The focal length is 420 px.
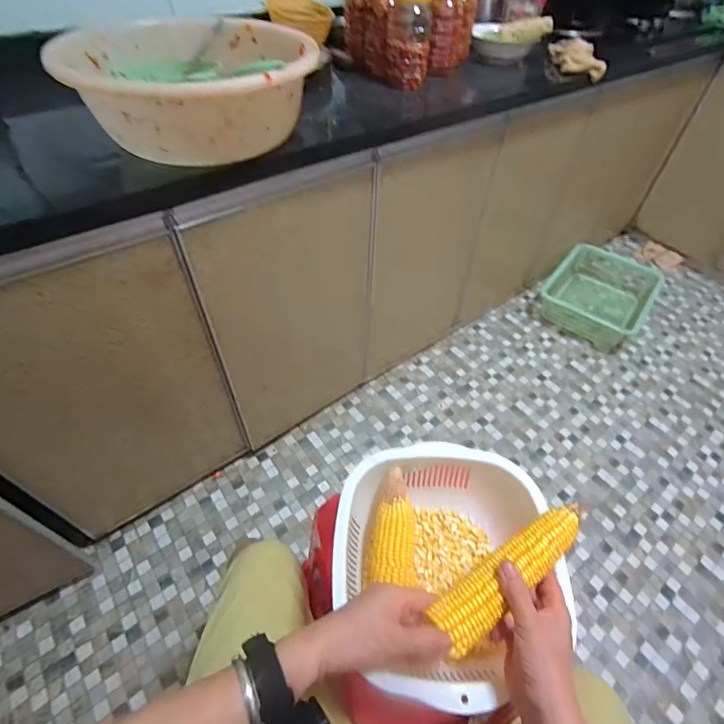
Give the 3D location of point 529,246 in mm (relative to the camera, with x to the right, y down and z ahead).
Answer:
(567, -391, 1384)

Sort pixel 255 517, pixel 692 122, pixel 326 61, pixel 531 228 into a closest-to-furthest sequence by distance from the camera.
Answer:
pixel 326 61 < pixel 255 517 < pixel 531 228 < pixel 692 122

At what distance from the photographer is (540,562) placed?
42.1 centimetres

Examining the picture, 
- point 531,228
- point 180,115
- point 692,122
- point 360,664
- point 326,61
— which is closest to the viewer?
point 360,664

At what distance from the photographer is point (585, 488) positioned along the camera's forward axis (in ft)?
3.691

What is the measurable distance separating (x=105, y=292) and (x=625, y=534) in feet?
4.130

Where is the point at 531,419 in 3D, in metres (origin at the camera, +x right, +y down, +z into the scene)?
(0.526, 0.178, 1.268)

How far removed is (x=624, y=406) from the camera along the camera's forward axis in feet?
4.243

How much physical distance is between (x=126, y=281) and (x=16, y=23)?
484 mm

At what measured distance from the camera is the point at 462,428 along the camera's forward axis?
1.248m

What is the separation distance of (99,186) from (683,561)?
4.694 ft

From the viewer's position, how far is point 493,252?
126.1cm

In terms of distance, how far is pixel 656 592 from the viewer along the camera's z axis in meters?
0.957

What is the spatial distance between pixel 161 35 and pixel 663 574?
148.8 cm

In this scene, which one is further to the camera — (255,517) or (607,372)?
(607,372)

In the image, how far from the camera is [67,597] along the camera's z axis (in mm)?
951

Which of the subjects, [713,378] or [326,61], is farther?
[713,378]

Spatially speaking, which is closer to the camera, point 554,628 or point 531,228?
point 554,628

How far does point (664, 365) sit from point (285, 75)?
4.839 ft

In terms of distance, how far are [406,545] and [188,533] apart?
75.5 cm

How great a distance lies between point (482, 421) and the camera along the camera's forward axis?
1.260 metres

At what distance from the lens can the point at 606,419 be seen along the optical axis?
126.8 centimetres

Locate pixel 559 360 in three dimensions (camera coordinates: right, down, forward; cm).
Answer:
(68.6, -0.5, 141.3)
